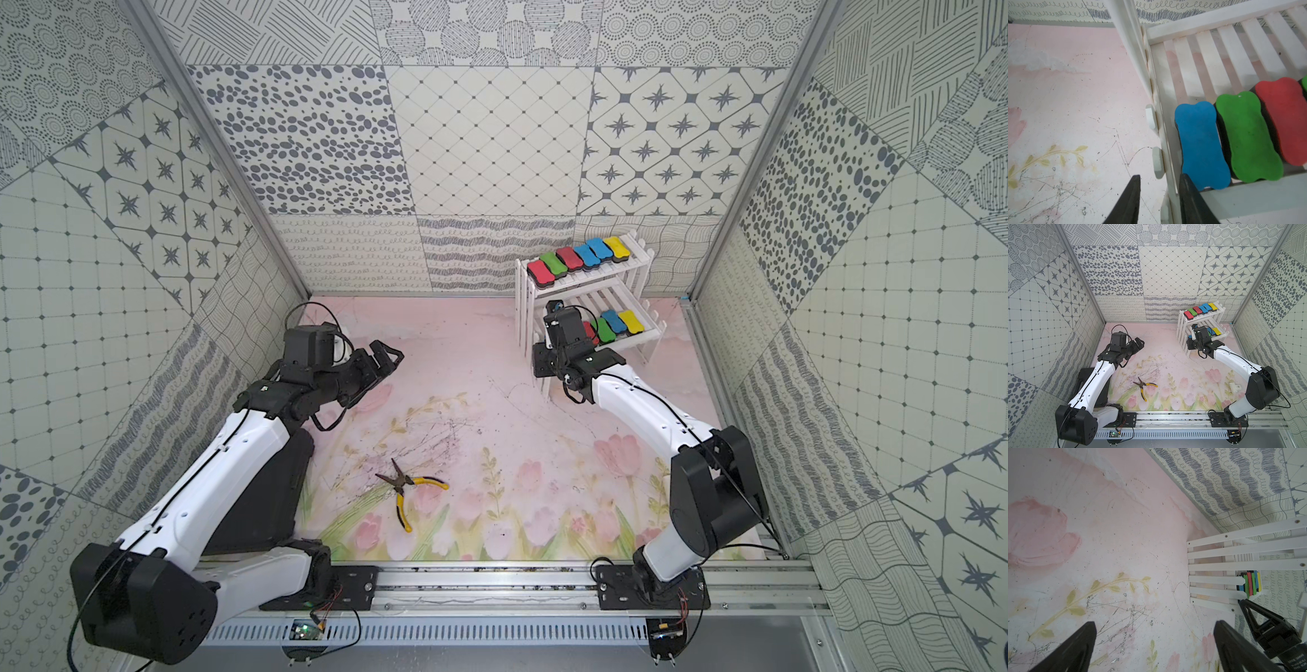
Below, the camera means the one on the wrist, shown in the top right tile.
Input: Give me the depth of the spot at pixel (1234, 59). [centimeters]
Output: About 15.0 cm
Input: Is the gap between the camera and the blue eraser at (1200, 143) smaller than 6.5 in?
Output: Yes
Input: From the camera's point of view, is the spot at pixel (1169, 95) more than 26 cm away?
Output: No
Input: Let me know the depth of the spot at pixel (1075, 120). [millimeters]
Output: About 309 mm
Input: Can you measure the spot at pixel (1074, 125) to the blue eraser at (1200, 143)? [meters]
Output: About 0.308 m
